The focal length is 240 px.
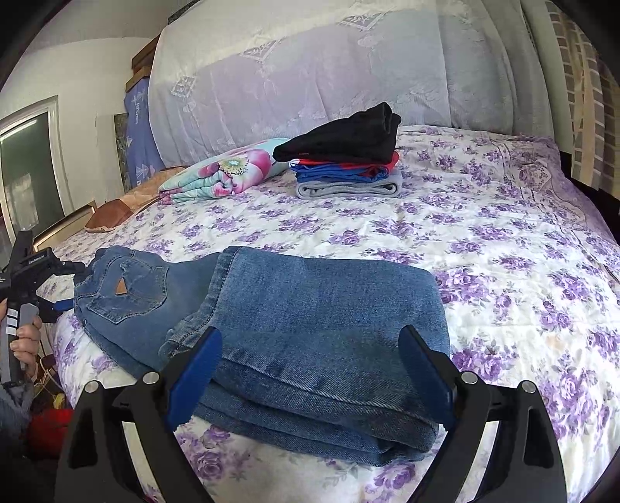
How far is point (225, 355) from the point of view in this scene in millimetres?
127

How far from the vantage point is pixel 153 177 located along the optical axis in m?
0.92

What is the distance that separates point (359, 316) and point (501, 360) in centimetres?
11.3

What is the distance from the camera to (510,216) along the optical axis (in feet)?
1.07

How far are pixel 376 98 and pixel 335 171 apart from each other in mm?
453

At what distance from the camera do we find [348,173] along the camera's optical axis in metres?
0.48

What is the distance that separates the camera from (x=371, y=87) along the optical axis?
65.1 cm

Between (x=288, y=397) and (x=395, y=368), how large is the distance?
2.17 inches

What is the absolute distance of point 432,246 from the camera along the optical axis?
0.27 meters

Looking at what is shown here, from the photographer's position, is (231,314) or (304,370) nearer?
(304,370)

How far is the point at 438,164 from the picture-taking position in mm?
581

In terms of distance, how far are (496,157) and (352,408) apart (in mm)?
729

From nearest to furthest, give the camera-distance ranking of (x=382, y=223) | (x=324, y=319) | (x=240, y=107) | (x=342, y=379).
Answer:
(x=342, y=379), (x=324, y=319), (x=382, y=223), (x=240, y=107)

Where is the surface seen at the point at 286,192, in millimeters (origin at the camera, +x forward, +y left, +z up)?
(591, 64, 183)

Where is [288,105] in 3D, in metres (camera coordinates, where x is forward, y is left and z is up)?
(0.804, 0.092, 0.639)

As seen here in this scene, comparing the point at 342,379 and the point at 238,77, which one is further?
the point at 238,77

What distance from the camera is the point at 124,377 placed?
13.9cm

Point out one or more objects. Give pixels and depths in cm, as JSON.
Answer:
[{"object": "purple-flowered bedspread", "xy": [503, 247], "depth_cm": 24.1}]
